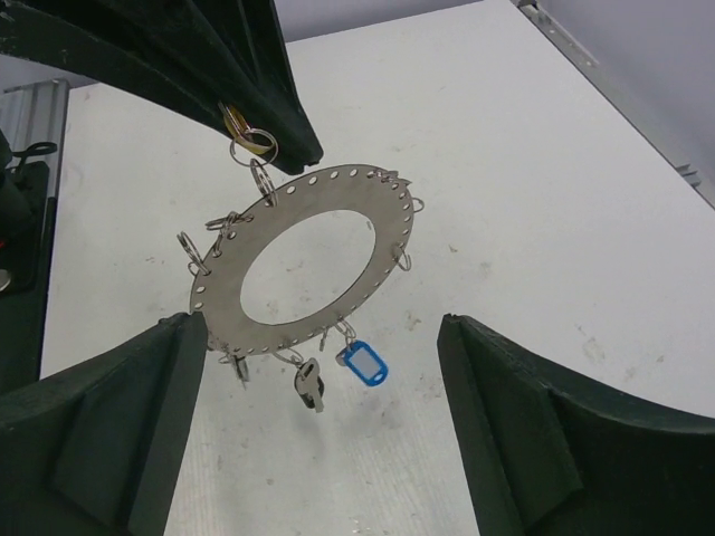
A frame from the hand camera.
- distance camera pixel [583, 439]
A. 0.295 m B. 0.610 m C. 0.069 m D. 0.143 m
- C.
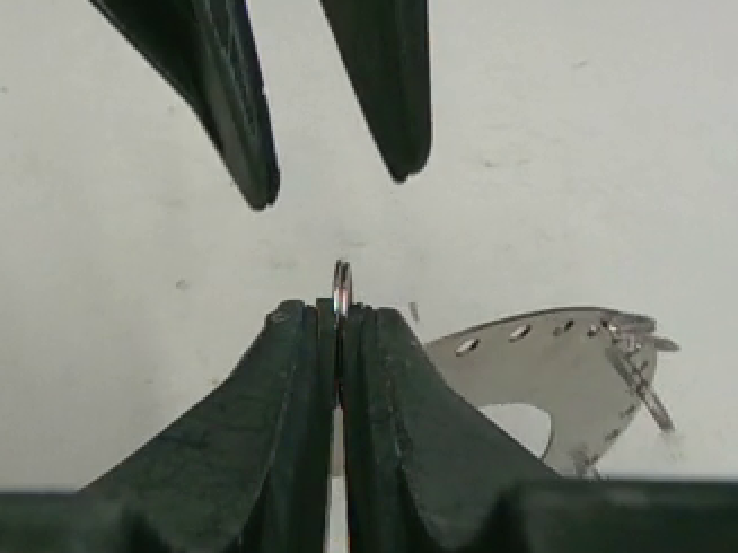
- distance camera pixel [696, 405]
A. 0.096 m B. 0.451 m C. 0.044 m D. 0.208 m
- B.
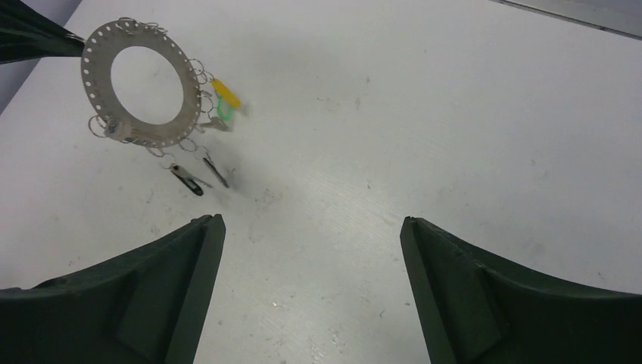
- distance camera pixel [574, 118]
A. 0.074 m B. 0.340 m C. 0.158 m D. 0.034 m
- B.
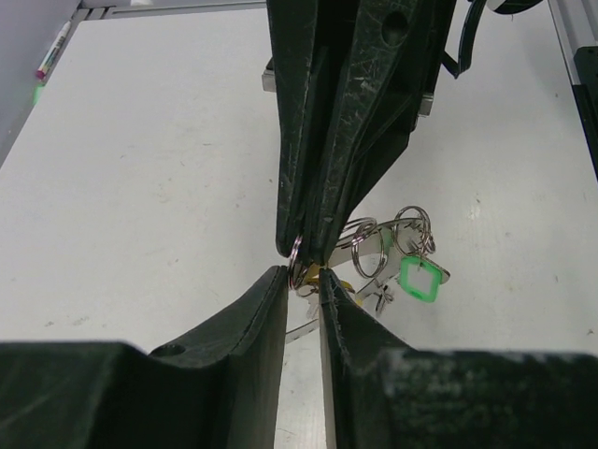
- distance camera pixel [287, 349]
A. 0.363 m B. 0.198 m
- A.
